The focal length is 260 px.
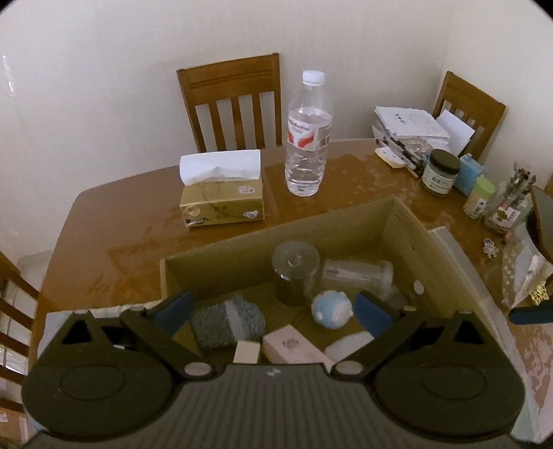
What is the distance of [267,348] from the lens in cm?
25.4

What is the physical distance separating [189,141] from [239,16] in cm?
56.0

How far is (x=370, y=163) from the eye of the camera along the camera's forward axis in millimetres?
521

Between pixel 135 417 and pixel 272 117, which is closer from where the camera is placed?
pixel 135 417

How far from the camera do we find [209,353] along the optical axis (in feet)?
0.899

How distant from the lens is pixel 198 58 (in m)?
0.760

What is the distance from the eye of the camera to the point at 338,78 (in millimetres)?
935

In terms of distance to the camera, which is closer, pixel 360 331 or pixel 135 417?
pixel 135 417

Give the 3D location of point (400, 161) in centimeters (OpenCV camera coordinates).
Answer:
(28.1, -15.9, 51.2)

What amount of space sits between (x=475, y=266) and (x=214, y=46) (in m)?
1.003

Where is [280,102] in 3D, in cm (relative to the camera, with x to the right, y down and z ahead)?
(2.4, -51.2, 92.5)

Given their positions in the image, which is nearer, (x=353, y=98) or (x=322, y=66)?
(x=322, y=66)

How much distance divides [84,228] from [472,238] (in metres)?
0.766

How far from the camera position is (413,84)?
0.985 metres

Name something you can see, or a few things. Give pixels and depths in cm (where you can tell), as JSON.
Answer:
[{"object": "tall water bottle", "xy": [307, 138]}, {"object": "clear empty jar", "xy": [357, 275]}, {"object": "tissue box", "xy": [222, 201], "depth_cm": 37.9}, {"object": "cardboard box", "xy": [363, 214], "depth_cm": 29.5}, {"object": "table", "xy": [121, 221], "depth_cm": 43.6}]

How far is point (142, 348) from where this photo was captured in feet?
0.238

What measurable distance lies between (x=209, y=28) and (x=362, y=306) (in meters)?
0.982

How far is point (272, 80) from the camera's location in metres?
0.860
